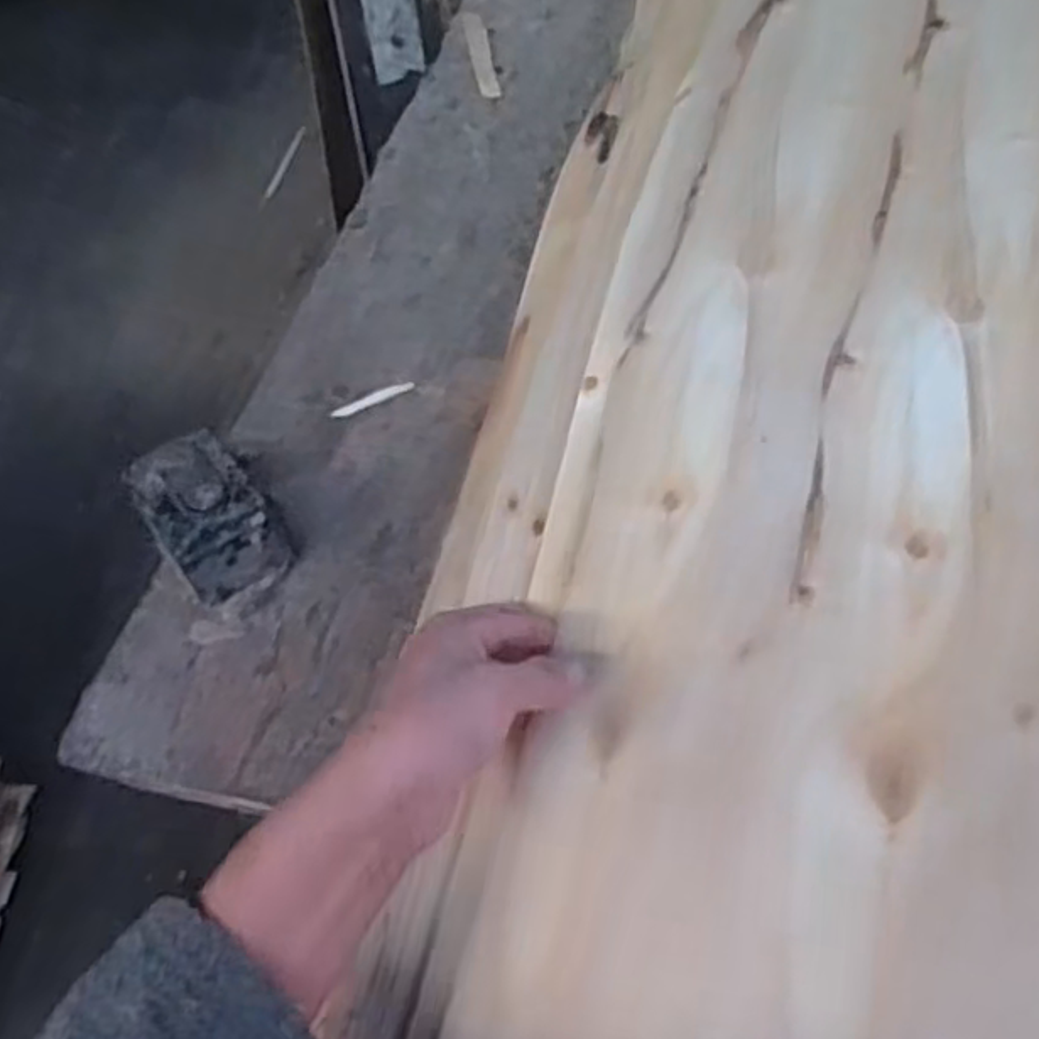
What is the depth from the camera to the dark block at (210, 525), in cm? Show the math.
Edges: (155, 448), (263, 596)
Real span parallel to the image plane ≈ 13.0 cm
Span in pixels = √((263 − 155)² + (596 − 448)²) = 183 px
Focal length ≈ 990 px
Distance = focal length × real span ÷ span in pixels = 990 × 13.0 ÷ 183 = 70.3 cm
